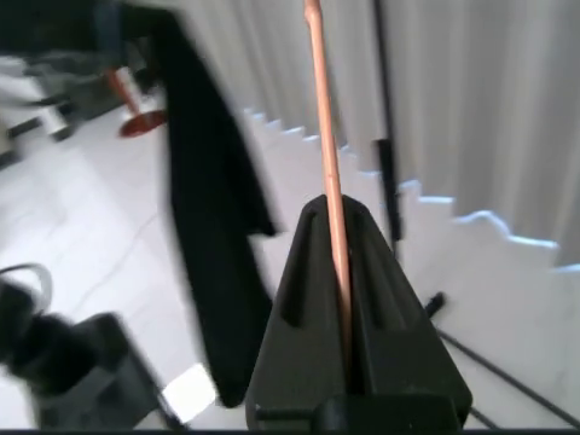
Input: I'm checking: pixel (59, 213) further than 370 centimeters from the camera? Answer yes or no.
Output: no
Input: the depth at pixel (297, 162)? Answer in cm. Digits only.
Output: 217.8
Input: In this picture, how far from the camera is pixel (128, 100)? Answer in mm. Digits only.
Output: 3012
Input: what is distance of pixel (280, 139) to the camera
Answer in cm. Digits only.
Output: 240.6
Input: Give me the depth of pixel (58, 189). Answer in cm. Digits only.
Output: 262.8
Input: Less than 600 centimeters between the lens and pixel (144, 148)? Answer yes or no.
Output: yes
